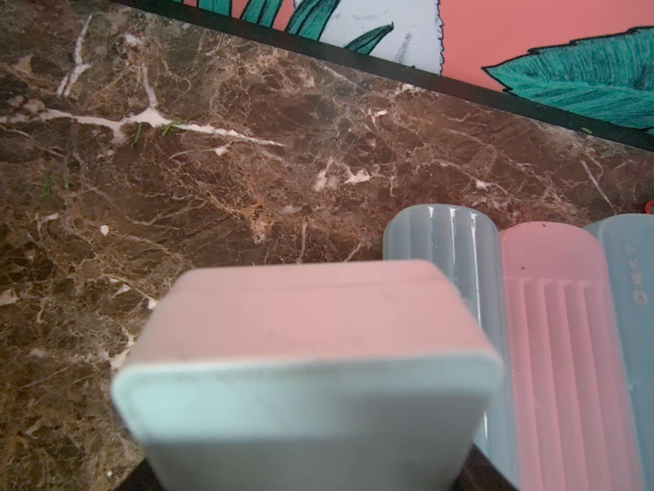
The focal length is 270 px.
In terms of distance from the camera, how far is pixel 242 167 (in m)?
0.202

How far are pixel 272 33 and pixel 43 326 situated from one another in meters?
0.271

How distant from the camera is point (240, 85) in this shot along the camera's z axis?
8.54 inches

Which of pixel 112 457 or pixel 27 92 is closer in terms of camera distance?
pixel 112 457

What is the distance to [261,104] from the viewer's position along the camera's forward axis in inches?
8.49

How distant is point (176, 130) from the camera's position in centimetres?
20.2

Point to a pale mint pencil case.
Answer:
(304,382)

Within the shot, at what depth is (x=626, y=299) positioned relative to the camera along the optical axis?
0.198 m

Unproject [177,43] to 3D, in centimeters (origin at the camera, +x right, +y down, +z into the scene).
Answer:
(-12.2, -15.2, 21.8)

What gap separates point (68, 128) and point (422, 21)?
28.5cm

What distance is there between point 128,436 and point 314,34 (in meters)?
0.326

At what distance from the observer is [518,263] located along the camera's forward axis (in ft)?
0.631

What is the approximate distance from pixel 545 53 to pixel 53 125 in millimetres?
386

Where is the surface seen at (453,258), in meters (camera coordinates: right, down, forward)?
(0.082, 0.008, 0.185)

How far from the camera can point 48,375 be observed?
0.157 meters

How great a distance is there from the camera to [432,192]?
217 mm

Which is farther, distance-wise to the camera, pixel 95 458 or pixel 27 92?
pixel 27 92
